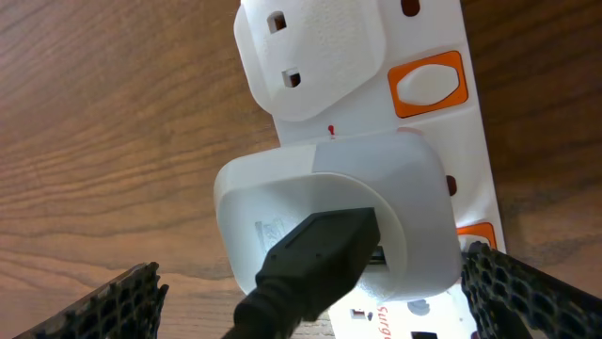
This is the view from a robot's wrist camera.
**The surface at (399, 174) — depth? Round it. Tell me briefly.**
It's 7 centimeters away.

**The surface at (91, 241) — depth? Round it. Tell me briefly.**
I'd say 22 centimeters.

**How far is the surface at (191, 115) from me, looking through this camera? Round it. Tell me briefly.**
About 16 centimeters.

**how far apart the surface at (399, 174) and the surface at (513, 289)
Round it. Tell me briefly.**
That's roughly 4 centimeters.

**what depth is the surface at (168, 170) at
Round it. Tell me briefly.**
17 centimeters from the camera.

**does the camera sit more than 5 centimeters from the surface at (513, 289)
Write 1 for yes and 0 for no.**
1

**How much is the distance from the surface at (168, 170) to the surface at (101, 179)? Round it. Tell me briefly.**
Looks like 6 centimeters.

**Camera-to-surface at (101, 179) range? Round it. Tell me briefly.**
The surface at (101, 179) sits about 20 centimeters away.

